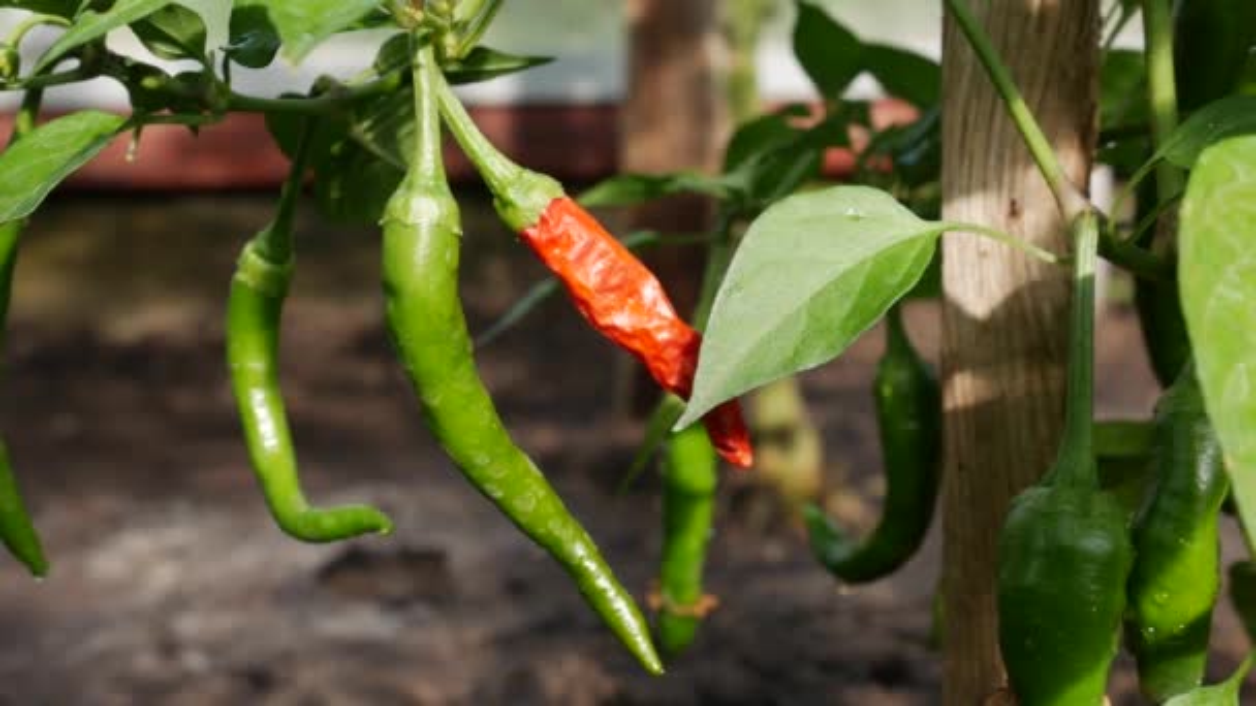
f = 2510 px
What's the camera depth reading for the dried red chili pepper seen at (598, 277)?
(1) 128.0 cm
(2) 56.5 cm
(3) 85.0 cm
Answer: 2
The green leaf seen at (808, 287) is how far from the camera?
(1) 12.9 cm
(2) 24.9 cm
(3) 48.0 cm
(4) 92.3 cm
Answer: 3
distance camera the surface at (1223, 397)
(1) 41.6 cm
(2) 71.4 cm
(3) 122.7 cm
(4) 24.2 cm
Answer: 1
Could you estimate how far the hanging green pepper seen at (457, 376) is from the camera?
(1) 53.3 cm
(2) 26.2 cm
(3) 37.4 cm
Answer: 1
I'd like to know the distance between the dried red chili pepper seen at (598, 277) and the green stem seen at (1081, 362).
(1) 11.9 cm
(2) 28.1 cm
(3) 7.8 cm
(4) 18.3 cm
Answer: 1
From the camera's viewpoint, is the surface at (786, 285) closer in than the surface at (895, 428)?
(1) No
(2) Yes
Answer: 2
